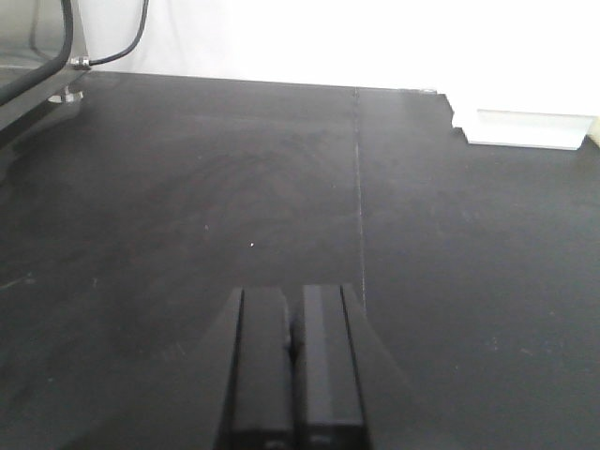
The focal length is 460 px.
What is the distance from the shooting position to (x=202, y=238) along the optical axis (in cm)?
39.9

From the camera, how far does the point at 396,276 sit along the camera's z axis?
364 millimetres

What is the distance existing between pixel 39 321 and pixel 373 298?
0.765 ft

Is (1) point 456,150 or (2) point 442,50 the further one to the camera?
(2) point 442,50

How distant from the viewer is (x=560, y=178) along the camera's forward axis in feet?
1.658

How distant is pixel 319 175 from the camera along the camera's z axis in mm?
501

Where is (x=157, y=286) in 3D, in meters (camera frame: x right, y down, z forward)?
(-0.099, 0.060, 0.346)

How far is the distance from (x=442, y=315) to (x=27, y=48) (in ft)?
2.268

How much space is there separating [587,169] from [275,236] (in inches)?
14.84

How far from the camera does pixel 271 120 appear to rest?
2.071 ft

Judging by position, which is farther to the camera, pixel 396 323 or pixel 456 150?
pixel 456 150

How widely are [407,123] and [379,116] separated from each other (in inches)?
1.62

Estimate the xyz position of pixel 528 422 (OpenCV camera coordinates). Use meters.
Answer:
(0.134, 0.122, 0.261)

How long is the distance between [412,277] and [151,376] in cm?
20.5

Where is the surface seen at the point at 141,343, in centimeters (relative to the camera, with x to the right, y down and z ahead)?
(-9.6, 8.9, 30.0)

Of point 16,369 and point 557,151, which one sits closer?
point 16,369

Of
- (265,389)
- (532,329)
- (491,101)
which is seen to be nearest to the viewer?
(265,389)

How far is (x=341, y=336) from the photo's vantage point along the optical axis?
0.091 meters

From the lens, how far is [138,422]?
0.214ft

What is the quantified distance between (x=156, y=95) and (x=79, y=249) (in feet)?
1.256

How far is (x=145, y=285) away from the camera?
13.66 inches

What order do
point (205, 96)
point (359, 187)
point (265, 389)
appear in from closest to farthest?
1. point (265, 389)
2. point (359, 187)
3. point (205, 96)

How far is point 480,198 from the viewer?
467 mm
